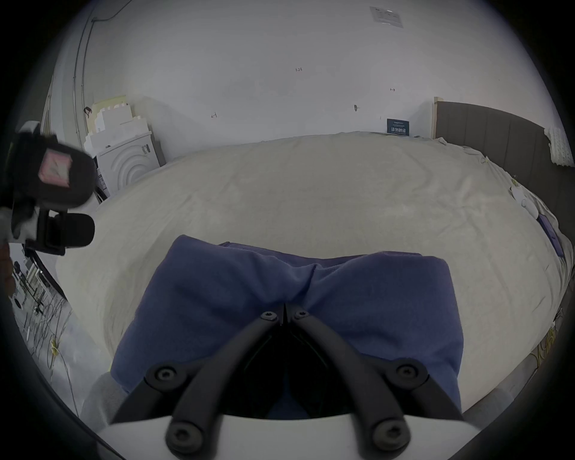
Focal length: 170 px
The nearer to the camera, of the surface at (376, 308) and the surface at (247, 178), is the surface at (376, 308).
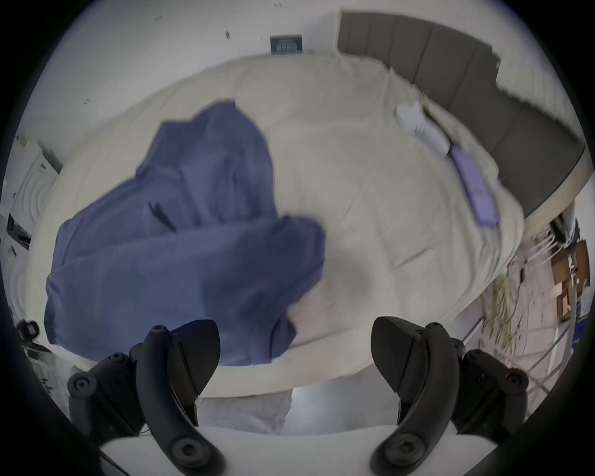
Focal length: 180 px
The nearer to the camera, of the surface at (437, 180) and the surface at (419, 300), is the surface at (419, 300).
